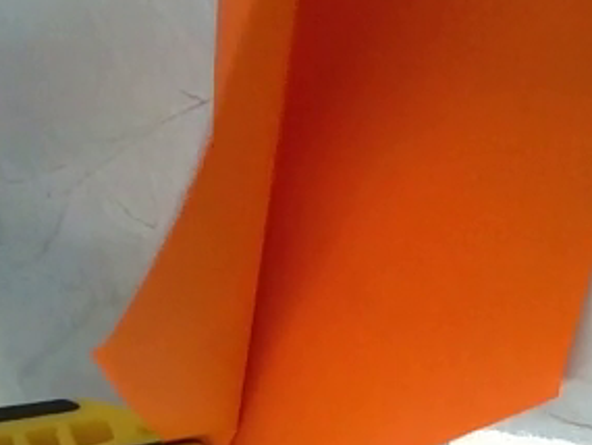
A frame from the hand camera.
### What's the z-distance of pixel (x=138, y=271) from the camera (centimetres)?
~22.7 centimetres.

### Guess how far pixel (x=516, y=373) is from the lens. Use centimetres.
~15.7 centimetres.

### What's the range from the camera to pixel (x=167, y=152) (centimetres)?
~21.0 centimetres.

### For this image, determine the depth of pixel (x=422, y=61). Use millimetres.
~158 millimetres.

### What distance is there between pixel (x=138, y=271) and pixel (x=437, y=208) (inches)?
~3.9 inches.

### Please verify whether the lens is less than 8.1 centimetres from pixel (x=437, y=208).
No.

